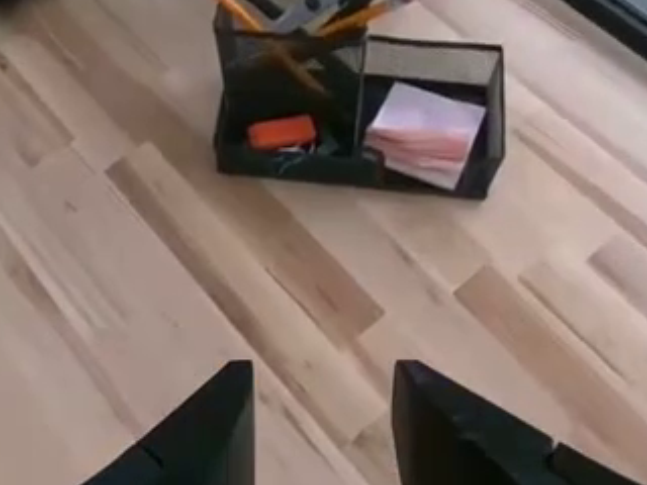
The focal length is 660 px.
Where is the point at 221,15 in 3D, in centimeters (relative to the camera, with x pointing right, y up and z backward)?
(-7.1, 15.5, -45.2)

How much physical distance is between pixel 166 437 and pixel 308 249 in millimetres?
406

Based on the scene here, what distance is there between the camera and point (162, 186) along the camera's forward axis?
500 millimetres

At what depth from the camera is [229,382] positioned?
9.4 centimetres

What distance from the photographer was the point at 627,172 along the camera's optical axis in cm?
52.3

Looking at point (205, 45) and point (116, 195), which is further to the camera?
point (205, 45)

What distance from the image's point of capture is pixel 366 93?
1.764ft

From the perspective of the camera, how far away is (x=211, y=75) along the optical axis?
1.804 ft

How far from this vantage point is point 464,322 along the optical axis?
461 millimetres

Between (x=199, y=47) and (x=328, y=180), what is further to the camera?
(x=199, y=47)

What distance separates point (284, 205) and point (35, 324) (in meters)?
0.198

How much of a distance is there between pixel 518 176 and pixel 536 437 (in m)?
0.462

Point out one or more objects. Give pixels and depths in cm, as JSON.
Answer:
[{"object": "organizer", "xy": [358, 100], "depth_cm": 49.6}, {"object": "small red-orange block", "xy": [284, 136], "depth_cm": 49.9}]

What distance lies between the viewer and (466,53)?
20.26 inches

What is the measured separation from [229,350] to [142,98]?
23.3 centimetres

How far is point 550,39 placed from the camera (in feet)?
1.901

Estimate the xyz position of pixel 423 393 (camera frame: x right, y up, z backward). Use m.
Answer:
(0.014, -0.021, -0.091)
